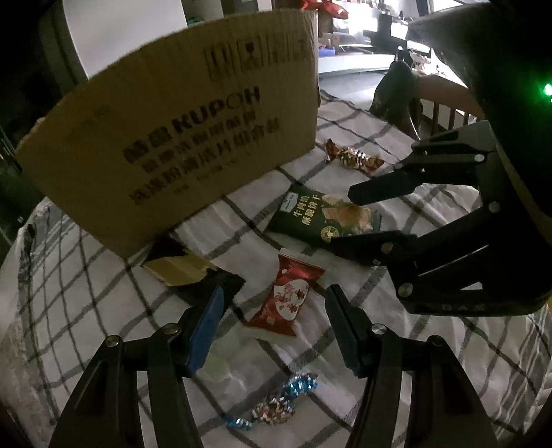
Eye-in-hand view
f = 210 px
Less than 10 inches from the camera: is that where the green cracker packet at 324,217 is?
Yes
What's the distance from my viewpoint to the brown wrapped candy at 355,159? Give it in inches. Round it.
7
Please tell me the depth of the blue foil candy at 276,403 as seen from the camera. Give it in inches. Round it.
4
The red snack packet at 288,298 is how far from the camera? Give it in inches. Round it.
5
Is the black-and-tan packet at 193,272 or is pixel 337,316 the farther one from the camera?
black-and-tan packet at 193,272
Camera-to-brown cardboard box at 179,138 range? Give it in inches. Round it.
5
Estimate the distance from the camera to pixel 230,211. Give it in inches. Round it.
7
